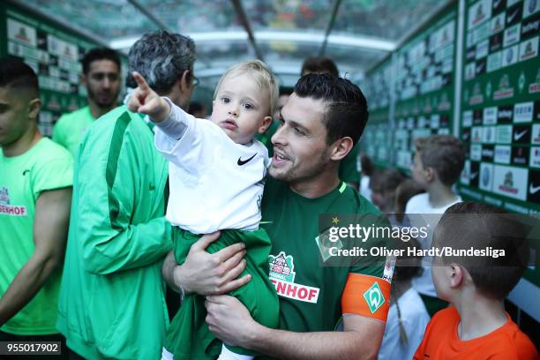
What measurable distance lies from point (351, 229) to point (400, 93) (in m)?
4.86

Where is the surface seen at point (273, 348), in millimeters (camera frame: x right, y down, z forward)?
(13, 555, 1428)

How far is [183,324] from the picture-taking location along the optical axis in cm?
159

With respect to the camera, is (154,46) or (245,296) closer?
(245,296)

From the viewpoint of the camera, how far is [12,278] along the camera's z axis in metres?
2.30

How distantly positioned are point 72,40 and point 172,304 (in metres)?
4.17

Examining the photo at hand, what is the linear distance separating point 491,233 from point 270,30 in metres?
5.70

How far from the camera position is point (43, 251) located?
2.16 meters

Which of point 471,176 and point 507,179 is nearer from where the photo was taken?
point 507,179

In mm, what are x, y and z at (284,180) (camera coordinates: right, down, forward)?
(56, 2, 1666)

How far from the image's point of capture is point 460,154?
310 centimetres

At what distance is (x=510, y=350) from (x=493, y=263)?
11.8 inches

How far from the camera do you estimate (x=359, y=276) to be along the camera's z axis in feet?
5.01

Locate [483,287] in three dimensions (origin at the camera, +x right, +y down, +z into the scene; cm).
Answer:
(80, 40, 161)

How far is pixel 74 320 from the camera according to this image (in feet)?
6.22

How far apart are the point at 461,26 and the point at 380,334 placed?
3134mm

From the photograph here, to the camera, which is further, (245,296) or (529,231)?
(529,231)

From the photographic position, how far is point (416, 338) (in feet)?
8.07

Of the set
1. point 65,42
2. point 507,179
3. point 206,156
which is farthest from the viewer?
point 65,42

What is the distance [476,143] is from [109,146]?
2763mm

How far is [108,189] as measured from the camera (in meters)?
1.71

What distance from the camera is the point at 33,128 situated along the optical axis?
2.38 m

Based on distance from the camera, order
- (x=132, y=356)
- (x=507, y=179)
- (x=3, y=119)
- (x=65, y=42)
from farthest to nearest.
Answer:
1. (x=65, y=42)
2. (x=507, y=179)
3. (x=3, y=119)
4. (x=132, y=356)
